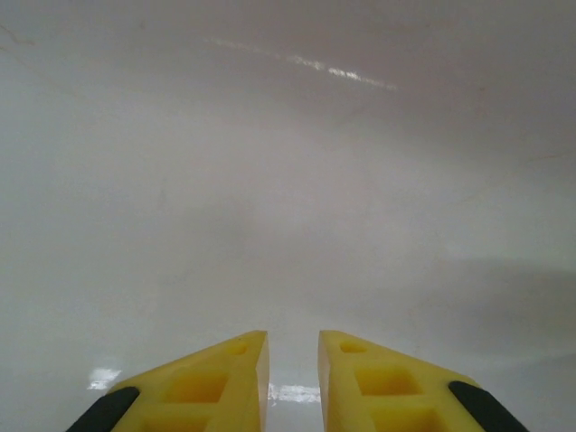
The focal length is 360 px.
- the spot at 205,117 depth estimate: 155 mm
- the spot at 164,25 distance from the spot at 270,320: 137 mm
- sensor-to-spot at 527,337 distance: 183 mm
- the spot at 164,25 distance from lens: 152 mm
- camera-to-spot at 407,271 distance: 171 mm
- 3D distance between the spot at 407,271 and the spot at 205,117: 118 mm
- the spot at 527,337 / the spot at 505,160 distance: 93 mm
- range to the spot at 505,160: 182 mm
